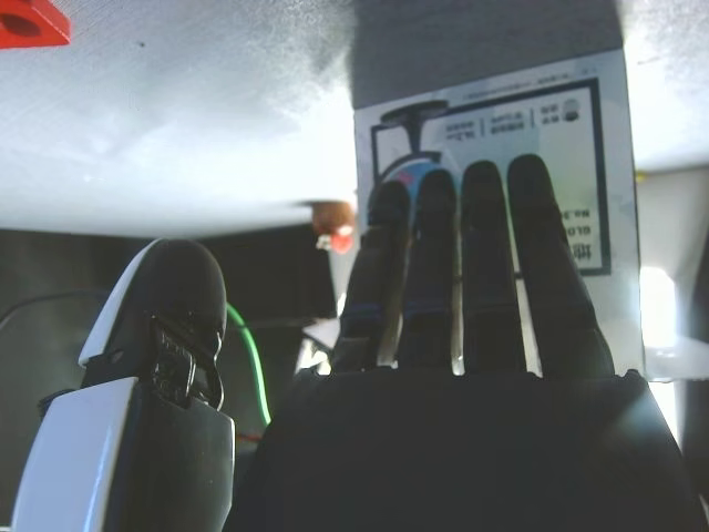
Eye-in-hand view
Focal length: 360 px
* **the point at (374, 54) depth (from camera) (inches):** 6.6
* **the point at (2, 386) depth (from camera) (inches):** 24.4
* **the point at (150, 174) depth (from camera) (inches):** 13.6
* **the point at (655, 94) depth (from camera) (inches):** 8.1
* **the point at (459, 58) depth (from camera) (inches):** 6.8
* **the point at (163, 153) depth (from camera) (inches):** 11.4
